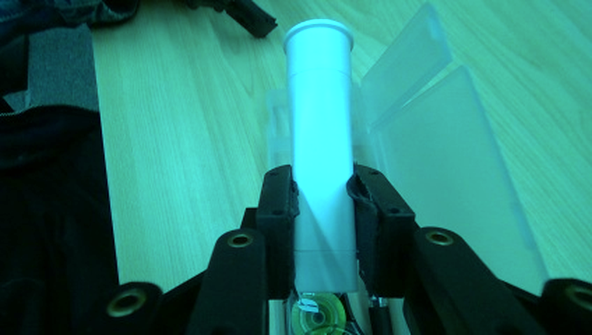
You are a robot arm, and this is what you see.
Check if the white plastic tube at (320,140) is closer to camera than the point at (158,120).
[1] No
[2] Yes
2
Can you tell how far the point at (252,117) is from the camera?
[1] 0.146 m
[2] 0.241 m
2
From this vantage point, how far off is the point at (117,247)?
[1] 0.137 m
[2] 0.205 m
2
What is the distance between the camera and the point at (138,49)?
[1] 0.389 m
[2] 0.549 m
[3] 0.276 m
3
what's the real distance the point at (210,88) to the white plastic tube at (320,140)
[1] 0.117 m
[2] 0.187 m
2
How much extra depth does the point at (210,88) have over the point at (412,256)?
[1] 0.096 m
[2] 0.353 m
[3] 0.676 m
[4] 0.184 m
4
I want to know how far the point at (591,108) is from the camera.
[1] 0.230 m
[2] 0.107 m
1
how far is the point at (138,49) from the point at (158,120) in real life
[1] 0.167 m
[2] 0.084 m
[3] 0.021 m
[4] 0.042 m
2
